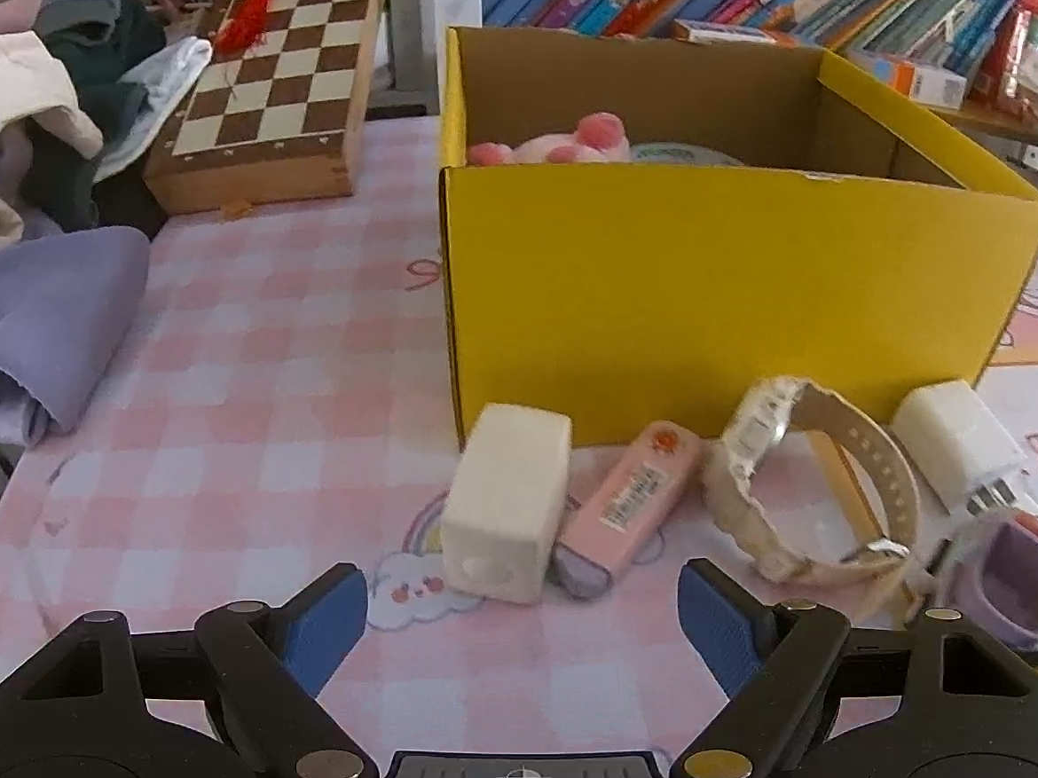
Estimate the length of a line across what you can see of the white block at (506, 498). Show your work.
True size ≈ 6.2 cm
Edges: (482, 595), (529, 408)
Size in the image = √((529 − 482)² + (595 − 408)²) = 193 px
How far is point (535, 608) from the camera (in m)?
0.210
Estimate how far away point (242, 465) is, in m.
0.251
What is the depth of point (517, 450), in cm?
20.5
